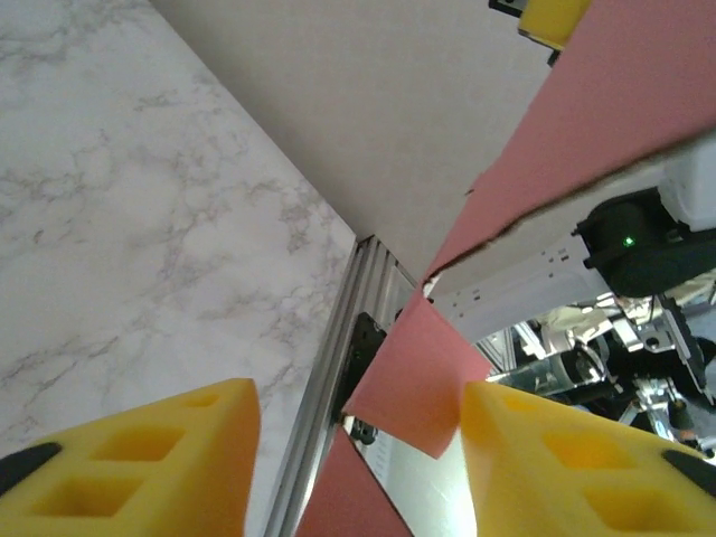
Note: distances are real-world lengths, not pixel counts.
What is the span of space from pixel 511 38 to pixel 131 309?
0.618m

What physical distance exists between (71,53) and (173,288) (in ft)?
0.953

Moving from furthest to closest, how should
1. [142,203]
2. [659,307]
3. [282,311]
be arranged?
1. [659,307]
2. [282,311]
3. [142,203]

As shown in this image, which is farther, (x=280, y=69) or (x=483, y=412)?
(x=280, y=69)

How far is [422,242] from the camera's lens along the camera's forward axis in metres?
0.870

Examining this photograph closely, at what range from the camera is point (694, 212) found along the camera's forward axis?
14.70 inches

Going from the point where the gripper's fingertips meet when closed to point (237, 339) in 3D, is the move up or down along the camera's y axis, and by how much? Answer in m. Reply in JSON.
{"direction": "down", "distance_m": 0.051}

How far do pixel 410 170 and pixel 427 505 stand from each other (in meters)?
0.537

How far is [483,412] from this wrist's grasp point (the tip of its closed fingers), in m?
0.027

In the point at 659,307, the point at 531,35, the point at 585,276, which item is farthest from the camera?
the point at 659,307

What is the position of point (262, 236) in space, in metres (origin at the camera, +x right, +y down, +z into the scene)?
(-0.129, -0.041, 0.598)

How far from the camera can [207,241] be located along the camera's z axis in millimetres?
514

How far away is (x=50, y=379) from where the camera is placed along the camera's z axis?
1.072ft

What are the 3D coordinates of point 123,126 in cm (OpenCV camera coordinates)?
(-26.4, -15.8, 49.1)

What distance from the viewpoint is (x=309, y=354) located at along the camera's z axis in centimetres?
56.6

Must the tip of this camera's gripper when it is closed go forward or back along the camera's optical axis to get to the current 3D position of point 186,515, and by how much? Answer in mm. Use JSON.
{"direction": "back", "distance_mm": 36}

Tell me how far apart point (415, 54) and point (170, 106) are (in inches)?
14.48

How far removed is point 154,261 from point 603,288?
453 mm

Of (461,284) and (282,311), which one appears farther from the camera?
(461,284)

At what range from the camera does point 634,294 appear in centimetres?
42.9

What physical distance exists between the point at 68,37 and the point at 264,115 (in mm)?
308

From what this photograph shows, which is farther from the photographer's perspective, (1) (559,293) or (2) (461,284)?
(2) (461,284)

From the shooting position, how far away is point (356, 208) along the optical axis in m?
0.846

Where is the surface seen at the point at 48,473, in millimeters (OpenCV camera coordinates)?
(-41, 27, 58)

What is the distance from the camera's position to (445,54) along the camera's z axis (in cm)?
66.2

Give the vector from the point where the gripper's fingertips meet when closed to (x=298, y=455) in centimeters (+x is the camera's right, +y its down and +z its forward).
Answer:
(-6.5, 17.8, 38.4)

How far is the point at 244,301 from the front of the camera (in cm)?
51.9
